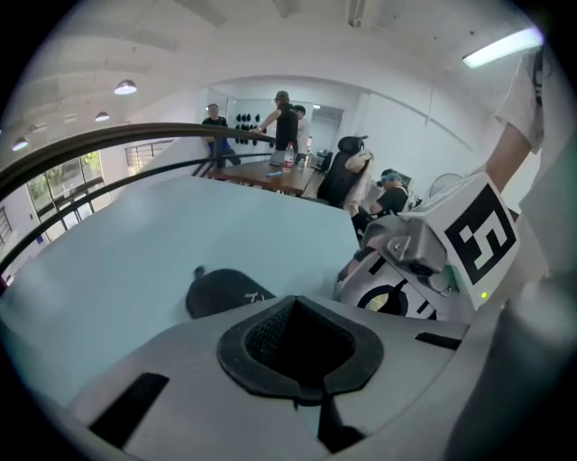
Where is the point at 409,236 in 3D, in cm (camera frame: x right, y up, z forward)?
(8.7, -0.5, 8.2)

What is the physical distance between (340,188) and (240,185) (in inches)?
31.04

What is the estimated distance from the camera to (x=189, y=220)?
10.77 inches

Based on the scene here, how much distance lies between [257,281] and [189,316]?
0.101 meters

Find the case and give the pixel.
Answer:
(226, 293)

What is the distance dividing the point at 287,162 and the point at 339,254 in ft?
2.942

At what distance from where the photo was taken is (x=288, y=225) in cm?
32.3

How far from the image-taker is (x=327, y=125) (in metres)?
3.902

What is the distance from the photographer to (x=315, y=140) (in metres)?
4.443

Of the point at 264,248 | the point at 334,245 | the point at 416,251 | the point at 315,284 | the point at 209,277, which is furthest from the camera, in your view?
the point at 334,245

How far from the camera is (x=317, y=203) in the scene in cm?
46.8

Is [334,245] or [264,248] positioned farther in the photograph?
[334,245]

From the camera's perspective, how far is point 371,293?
0.326 feet

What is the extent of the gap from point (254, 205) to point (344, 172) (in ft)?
2.858

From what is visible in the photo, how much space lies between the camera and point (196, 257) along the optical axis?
196 millimetres

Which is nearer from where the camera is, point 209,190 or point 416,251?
point 416,251

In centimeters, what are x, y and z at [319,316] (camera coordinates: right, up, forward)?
(1.6, -5.3, 7.3)

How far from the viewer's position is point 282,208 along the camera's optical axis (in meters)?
0.394
